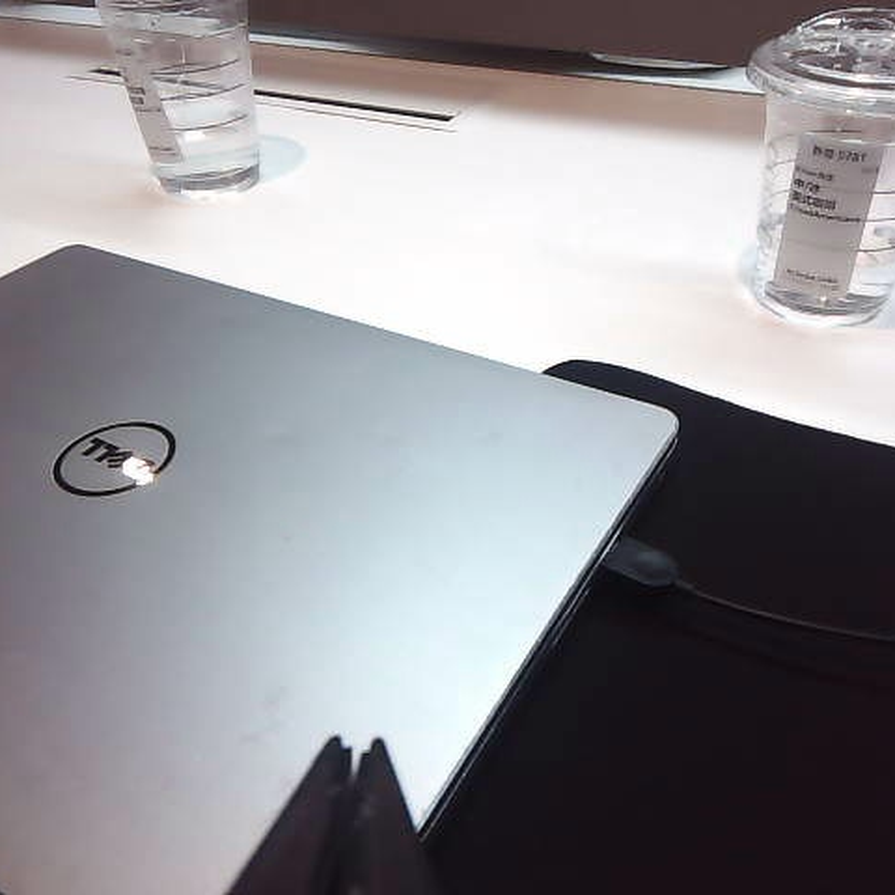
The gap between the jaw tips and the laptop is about 17.8cm.
